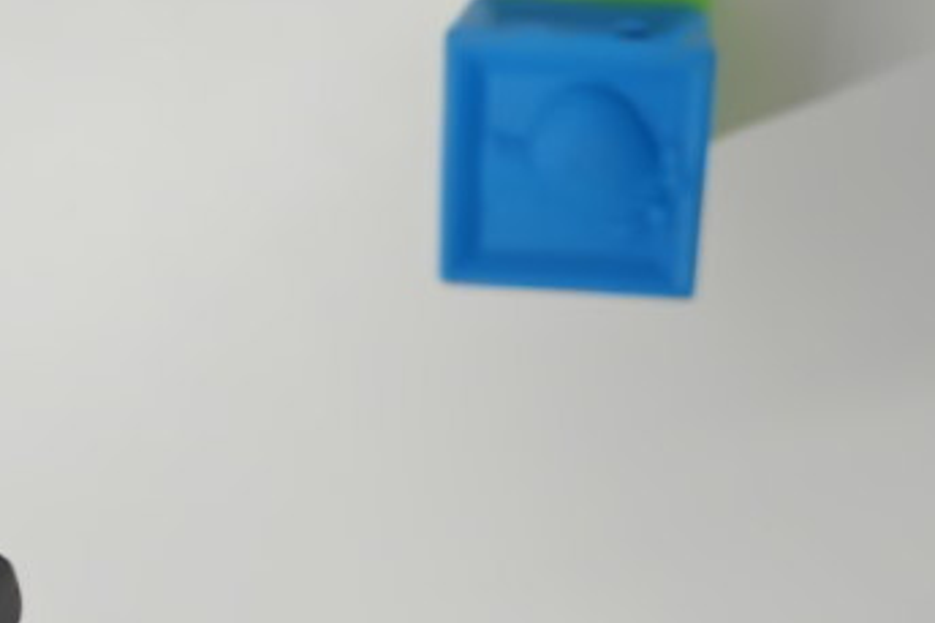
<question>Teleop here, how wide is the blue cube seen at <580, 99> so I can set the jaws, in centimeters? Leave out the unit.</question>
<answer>5.2</answer>
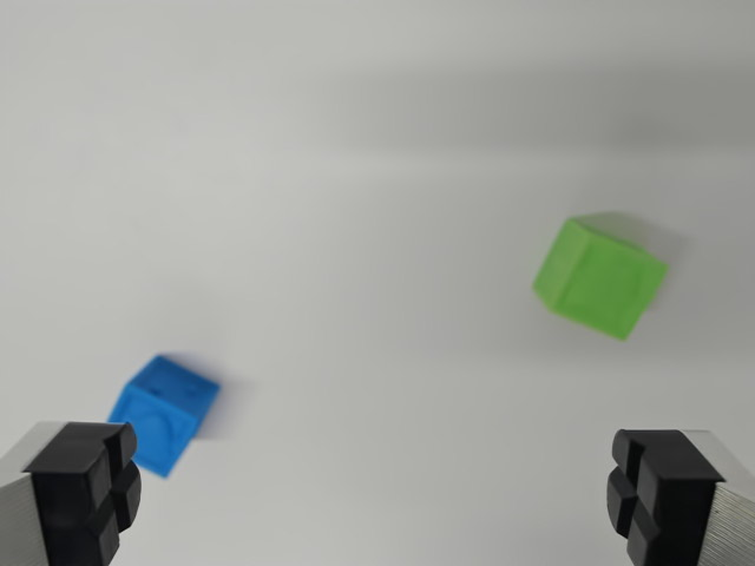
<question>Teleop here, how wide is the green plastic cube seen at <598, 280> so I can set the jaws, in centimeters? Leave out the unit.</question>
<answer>7.0</answer>
